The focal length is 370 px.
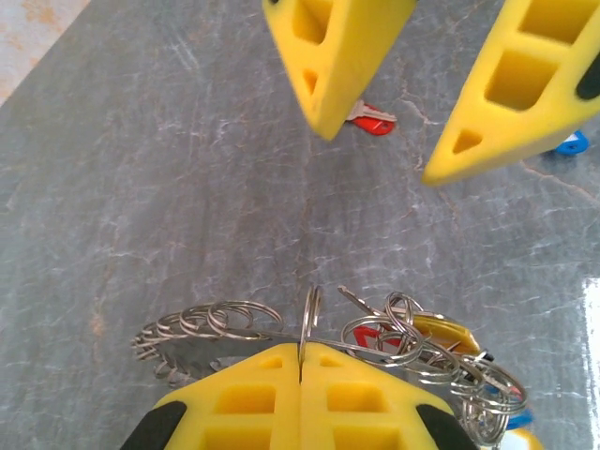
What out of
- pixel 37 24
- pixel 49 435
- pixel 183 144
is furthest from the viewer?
pixel 37 24

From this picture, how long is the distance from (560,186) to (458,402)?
198 millimetres

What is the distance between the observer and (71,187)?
377 mm

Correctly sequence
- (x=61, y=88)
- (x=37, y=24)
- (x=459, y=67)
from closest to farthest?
1. (x=459, y=67)
2. (x=61, y=88)
3. (x=37, y=24)

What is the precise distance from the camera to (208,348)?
0.113 metres

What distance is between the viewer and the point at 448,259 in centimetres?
24.1

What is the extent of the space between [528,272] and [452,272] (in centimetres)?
4.3

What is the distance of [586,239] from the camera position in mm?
224

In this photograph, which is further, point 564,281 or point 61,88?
point 61,88

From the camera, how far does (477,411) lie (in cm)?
11.7

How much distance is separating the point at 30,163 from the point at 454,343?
47.6 cm

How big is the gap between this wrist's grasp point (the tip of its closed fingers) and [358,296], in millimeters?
156

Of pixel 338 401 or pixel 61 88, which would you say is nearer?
pixel 338 401

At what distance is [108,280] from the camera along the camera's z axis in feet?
0.999

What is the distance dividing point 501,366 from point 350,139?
19.9 cm

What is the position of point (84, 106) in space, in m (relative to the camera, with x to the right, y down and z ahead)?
(-0.258, -0.146, 0.448)

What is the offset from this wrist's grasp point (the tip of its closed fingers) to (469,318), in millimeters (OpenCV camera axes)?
(103, 21, 126)

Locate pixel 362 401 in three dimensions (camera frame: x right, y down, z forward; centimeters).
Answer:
(1.3, 3.5, 7.3)

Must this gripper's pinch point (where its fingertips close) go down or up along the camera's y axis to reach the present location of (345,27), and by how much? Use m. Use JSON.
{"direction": "up", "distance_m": 0.083}

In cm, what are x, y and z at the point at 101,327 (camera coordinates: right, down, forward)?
(-15.0, 7.9, 28.4)

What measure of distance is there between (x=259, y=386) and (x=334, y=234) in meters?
0.205

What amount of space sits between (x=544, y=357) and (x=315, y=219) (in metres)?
0.165

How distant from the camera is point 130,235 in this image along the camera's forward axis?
323mm

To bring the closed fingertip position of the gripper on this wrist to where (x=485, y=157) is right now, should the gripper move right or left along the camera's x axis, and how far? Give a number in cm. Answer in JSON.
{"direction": "right", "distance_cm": 4.1}

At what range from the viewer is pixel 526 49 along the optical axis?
0.071 m

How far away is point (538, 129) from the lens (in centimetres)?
7.4

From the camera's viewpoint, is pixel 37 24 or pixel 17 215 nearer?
pixel 17 215
